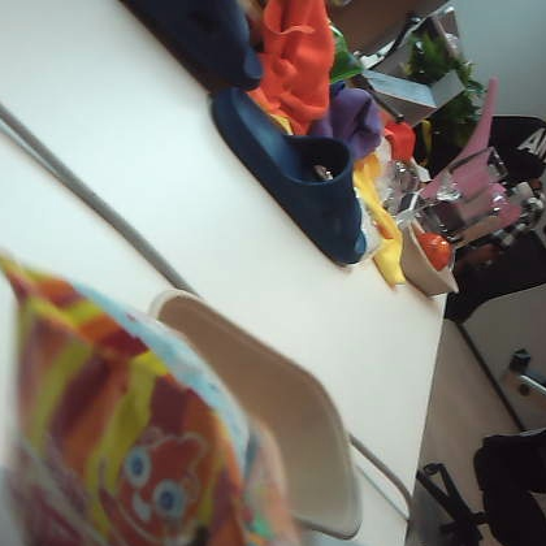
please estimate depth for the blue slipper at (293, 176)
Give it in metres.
Approximately 0.667 metres.
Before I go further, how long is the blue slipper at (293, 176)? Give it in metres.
Approximately 0.231 metres.
